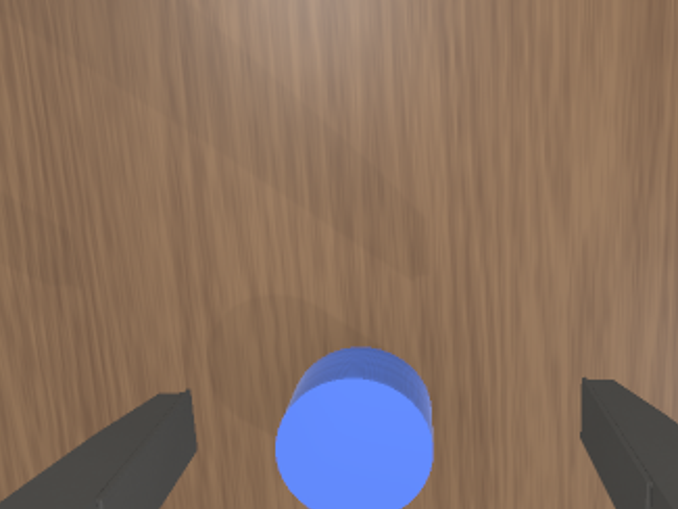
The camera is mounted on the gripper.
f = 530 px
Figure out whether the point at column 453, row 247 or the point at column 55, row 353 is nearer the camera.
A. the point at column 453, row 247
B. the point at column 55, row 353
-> A. the point at column 453, row 247
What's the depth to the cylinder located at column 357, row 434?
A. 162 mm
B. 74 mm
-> A. 162 mm
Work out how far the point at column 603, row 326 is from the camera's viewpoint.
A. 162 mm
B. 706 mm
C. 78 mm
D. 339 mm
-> A. 162 mm
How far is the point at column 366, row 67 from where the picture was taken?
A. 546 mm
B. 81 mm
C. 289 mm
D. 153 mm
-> D. 153 mm
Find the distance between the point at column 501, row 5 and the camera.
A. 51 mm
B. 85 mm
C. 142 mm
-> C. 142 mm
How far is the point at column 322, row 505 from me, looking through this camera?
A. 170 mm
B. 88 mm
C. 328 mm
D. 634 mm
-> A. 170 mm
